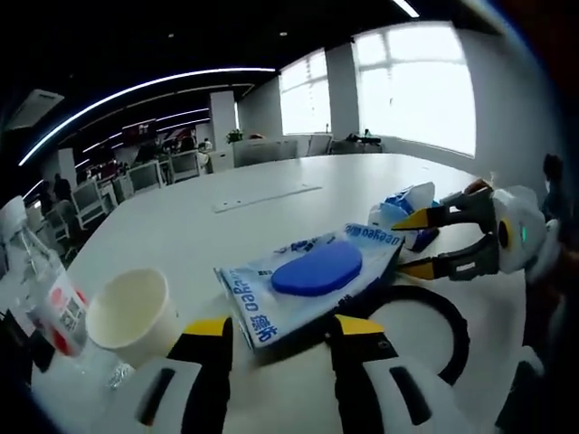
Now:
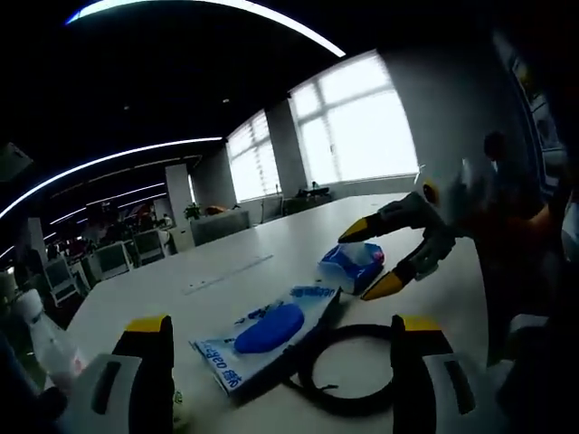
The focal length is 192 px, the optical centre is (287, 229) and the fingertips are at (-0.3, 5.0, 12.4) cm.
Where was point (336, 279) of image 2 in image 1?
[397, 227]
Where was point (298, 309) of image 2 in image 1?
[356, 251]
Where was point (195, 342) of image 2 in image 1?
[222, 270]
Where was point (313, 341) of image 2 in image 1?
[371, 295]
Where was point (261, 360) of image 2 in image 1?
[305, 307]
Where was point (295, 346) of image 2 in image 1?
[353, 298]
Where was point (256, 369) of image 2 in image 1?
[298, 320]
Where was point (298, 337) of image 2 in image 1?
[358, 287]
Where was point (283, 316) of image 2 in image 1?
[337, 255]
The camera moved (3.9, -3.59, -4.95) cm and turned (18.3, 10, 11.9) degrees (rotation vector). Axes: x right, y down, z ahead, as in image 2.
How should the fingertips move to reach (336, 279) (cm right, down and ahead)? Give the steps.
Same point in image 1: (397, 227)
Lens distortion: too large to triangulate
Estimated depth: about 32.6 cm
Right of the camera: about 8.7 cm
Down from the camera: about 9.0 cm
Offset = (right, down, depth) - fingertips = (8.7, 9.0, 32.6) - (-0.3, 5.0, 12.4) = (9.0, 4.0, 20.2) cm
Would the fingertips close on that exact spot? no
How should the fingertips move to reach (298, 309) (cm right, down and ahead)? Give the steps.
Same point in image 1: (356, 251)
Lens distortion: too large to triangulate
Estimated depth: about 27.0 cm
Right of the camera: about 1.6 cm
Down from the camera: about 12.1 cm
Offset = (right, down, depth) - fingertips = (1.6, 12.1, 27.0) - (-0.3, 5.0, 12.4) = (1.9, 7.1, 14.6) cm
Would the fingertips close on that exact spot? no
